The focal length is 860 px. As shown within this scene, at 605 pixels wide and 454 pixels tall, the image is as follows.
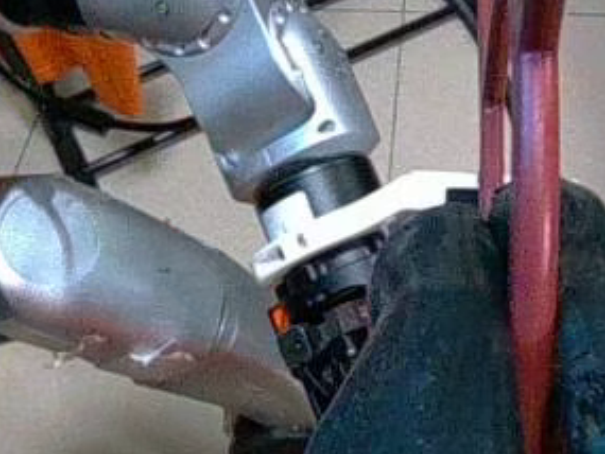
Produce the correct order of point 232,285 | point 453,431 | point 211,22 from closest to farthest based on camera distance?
point 453,431
point 211,22
point 232,285

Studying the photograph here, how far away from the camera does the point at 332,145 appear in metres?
0.329

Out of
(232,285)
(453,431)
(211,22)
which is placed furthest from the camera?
(232,285)

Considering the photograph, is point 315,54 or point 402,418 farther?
point 315,54

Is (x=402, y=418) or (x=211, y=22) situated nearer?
(x=402, y=418)

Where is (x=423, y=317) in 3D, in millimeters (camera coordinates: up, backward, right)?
(-7, -69, 10)

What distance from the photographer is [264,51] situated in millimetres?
324

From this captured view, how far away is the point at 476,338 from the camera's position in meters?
0.066

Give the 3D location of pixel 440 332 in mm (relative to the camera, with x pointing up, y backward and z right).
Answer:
(-8, -67, 11)

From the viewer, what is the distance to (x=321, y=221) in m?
0.308

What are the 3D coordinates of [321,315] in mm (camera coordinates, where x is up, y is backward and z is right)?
(-31, -308, 7)

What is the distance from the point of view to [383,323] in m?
0.072

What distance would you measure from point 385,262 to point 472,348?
0.065 feet

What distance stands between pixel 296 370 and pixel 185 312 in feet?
0.701

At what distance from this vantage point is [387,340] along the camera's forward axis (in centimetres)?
6.9

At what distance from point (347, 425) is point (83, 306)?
1.407ft

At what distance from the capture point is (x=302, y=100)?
32.5 cm

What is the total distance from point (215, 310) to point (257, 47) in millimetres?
246

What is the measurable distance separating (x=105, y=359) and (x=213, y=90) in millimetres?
235

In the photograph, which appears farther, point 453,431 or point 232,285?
point 232,285

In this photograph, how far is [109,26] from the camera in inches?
13.62

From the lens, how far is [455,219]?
0.273 feet
